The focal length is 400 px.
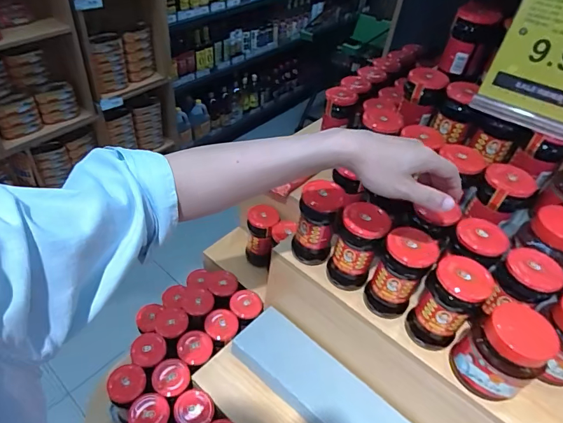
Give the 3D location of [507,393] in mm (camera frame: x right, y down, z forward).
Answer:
(276, 223, 515)

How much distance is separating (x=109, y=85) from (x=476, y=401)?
169.3cm

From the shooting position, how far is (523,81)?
0.604 m

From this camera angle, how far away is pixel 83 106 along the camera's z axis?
64.56 inches

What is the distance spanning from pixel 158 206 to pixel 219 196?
6.8cm

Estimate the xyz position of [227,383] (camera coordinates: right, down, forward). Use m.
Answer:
(-0.100, 0.315, 0.720)

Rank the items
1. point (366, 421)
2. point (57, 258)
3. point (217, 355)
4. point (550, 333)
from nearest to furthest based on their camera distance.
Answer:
1. point (57, 258)
2. point (550, 333)
3. point (366, 421)
4. point (217, 355)

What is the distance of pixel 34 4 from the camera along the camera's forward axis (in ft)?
4.330

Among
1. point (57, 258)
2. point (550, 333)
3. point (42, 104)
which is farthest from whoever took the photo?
point (42, 104)

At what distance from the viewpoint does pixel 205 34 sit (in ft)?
7.675

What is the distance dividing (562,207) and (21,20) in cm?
167.3

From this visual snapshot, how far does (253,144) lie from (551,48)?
0.435 m

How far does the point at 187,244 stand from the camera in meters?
0.913

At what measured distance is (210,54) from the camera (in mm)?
2471

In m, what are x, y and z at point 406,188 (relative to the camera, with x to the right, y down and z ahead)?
(0.128, -0.024, 0.425)

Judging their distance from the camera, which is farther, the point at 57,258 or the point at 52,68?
the point at 52,68

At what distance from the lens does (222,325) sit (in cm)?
77.0

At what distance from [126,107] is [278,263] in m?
1.441

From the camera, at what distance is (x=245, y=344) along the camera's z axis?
2.362 feet

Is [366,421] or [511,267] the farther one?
[366,421]

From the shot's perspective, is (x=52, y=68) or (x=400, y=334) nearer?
(x=400, y=334)

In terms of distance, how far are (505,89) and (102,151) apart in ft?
1.879

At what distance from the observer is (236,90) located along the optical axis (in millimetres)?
2792
